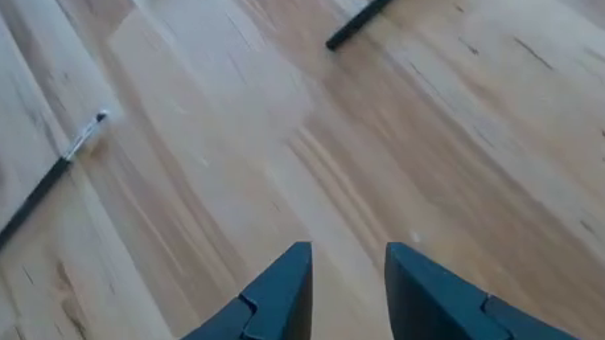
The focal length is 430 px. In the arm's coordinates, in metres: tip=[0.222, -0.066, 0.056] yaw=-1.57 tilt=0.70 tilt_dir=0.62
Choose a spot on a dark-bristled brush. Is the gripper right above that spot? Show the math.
Dark-bristled brush: pixel (61, 166)
Where the gripper would land: (415, 262)
Offset right in the picture ≈ -0.208 m
Offset up in the picture ≈ 0.059 m
Picture right, in the arm's axes = (cos(yaw), sin(yaw)) = (cos(-1.57), sin(-1.57)) = (0.001, -1.000)
Picture up, in the arm's axes = (-sin(yaw), cos(yaw)) = (1.000, 0.001)
Move = offset right * picture right + offset up * picture up = -0.208 * (0.001, -1.000) + 0.059 * (1.000, 0.001) = (0.059, 0.208) m
Goal = tip + move = (0.222, -0.066) + (0.059, 0.208) = (0.281, 0.142) m
Distance to move = sqrt(0.059^2 + 0.208^2) = 0.216 m
Lined up (within 0.02 m)? 0.216 >= 0.02, so no
